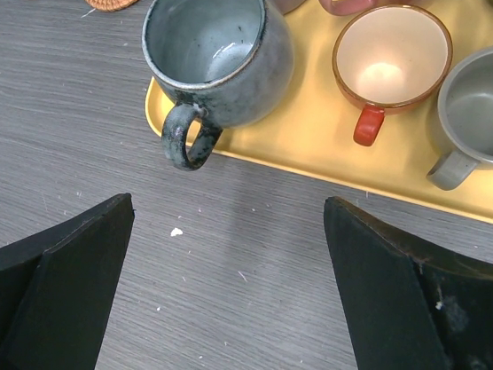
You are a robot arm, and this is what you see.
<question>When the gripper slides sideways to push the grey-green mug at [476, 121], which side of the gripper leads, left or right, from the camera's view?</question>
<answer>right</answer>
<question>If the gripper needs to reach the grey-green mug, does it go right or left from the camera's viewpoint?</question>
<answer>right</answer>
